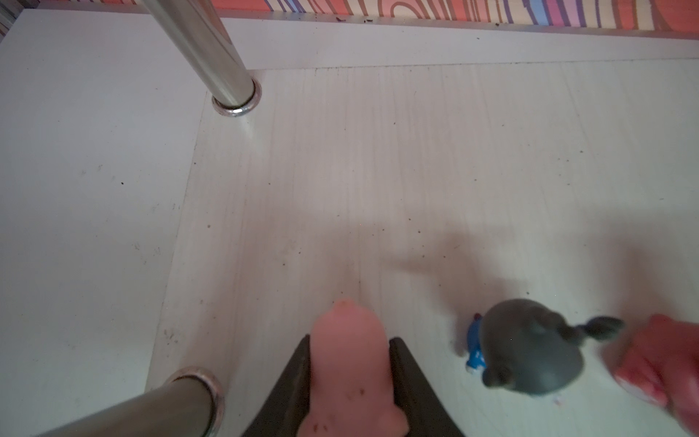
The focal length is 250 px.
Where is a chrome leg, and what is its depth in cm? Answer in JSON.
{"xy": [211, 56], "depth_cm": 12.1}
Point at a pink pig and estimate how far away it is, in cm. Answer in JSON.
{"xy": [348, 378], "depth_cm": 8.1}
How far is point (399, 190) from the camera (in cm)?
13.5
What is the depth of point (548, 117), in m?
0.150
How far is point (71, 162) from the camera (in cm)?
21.9
